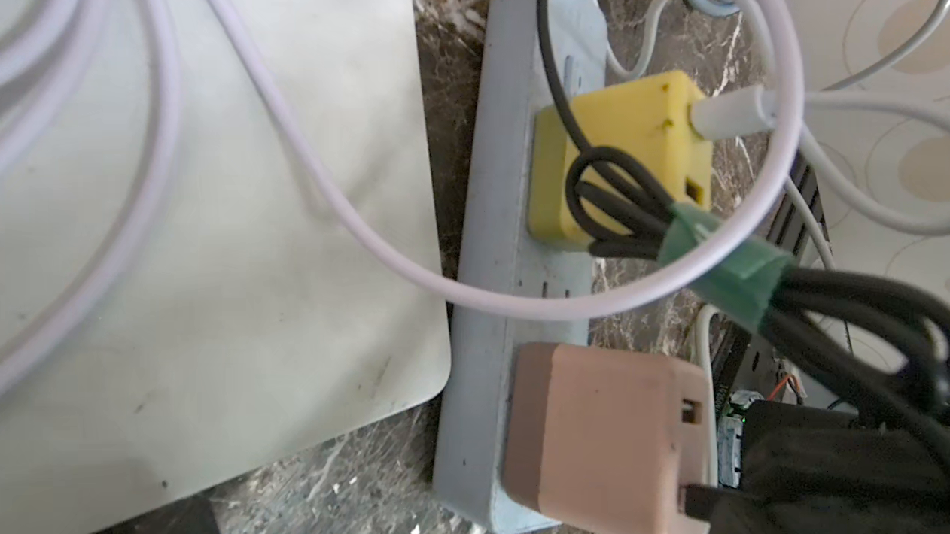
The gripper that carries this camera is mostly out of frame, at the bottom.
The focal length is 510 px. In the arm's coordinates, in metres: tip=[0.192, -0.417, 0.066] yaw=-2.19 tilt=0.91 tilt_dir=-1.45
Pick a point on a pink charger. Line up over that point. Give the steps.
Pink charger: pixel (601, 446)
Spot straight below the gripper: (311, 456)
Error right in the image ≈ 0.047 m
Error up in the image ≈ 0.005 m
Image right, in the arm's axes = (cos(yaw), sin(yaw)) = (cos(-2.19), sin(-2.19)) = (-0.580, -0.814)
Image up, in the arm's axes = (-sin(yaw), cos(yaw)) = (0.814, -0.580)
Move = error right × image right + error up × image up = 0.047 × (-0.580, -0.814) + 0.005 × (0.814, -0.580) = (-0.023, -0.041) m
Goal = tip + move = (0.192, -0.417) + (-0.023, -0.041) = (0.169, -0.458) m
Distance to move = √((-0.023)² + (-0.041)²) = 0.047 m
Lined up to begin with (within 0.02 m)? 0.047 ≥ 0.02, so no
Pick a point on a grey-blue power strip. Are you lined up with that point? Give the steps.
Grey-blue power strip: pixel (513, 259)
Spot straight below the gripper: (311, 456)
Error right in the image ≈ 0.051 m
Error up in the image ≈ 0.050 m
Image right, in the arm's axes = (cos(yaw), sin(yaw)) = (cos(-2.19), sin(-2.19)) = (-0.580, -0.814)
Image up, in the arm's axes = (-sin(yaw), cos(yaw)) = (0.814, -0.580)
Move = error right × image right + error up × image up = 0.051 × (-0.580, -0.814) + 0.050 × (0.814, -0.580) = (0.011, -0.071) m
Goal = tip + move = (0.192, -0.417) + (0.011, -0.071) = (0.203, -0.488) m
Distance to move = √(0.011² + (-0.071)²) = 0.072 m
Lined up (within 0.02 m)? 0.072 ≥ 0.02, so no
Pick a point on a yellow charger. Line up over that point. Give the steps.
Yellow charger: pixel (643, 119)
Spot straight below the gripper: (311, 456)
Error right in the image ≈ 0.058 m
Error up in the image ≈ 0.083 m
Image right, in the arm's axes = (cos(yaw), sin(yaw)) = (cos(-2.19), sin(-2.19)) = (-0.580, -0.814)
Image up, in the arm's axes = (-sin(yaw), cos(yaw)) = (0.814, -0.580)
Move = error right × image right + error up × image up = 0.058 × (-0.580, -0.814) + 0.083 × (0.814, -0.580) = (0.034, -0.095) m
Goal = tip + move = (0.192, -0.417) + (0.034, -0.095) = (0.226, -0.512) m
Distance to move = √(0.034² + (-0.095)²) = 0.101 m
Lined up to begin with (within 0.02 m)? 0.101 ≥ 0.02, so no
